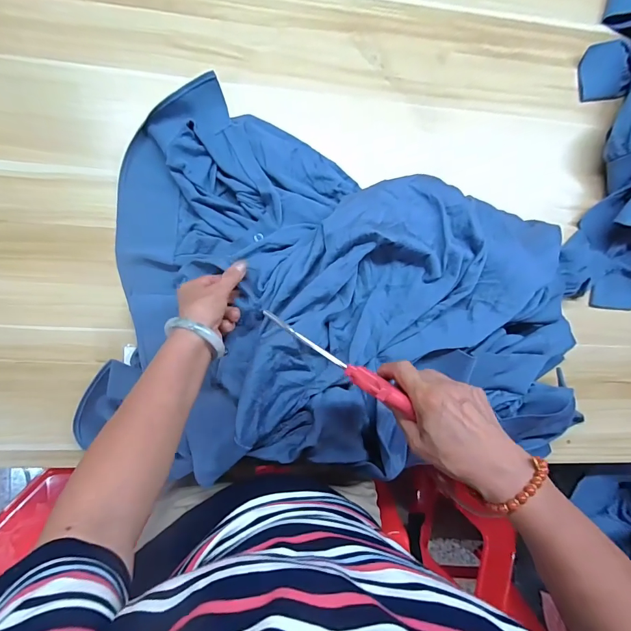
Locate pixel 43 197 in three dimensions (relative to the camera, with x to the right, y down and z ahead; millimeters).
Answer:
(-383, -165, 513)

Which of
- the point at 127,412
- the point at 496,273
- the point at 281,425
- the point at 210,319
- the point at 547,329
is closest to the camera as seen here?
the point at 127,412

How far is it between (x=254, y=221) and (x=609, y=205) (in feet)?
1.783

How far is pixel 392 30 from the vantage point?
1.882ft

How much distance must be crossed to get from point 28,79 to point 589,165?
839mm

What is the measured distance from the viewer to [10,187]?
19.60 inches

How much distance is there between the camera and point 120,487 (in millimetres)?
303

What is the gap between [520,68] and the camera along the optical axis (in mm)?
607

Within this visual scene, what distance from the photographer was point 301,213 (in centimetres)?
52.7

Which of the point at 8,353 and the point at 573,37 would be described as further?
the point at 573,37

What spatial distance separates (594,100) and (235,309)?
644 mm

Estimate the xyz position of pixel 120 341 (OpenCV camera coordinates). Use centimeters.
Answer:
(-27.7, 3.8, 51.1)

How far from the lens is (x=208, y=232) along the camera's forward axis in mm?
517

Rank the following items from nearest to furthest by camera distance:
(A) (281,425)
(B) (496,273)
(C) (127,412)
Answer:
(C) (127,412), (A) (281,425), (B) (496,273)

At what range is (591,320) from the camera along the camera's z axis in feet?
2.162

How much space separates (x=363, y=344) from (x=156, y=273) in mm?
296

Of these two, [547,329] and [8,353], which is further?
[547,329]

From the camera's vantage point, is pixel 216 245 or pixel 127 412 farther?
pixel 216 245

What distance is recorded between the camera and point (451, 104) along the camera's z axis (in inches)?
23.32

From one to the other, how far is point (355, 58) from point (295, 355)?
1.449ft

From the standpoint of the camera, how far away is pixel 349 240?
1.517ft

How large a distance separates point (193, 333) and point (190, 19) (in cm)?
44.5

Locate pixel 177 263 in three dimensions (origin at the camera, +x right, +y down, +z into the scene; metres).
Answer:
(-0.192, -0.071, 0.509)
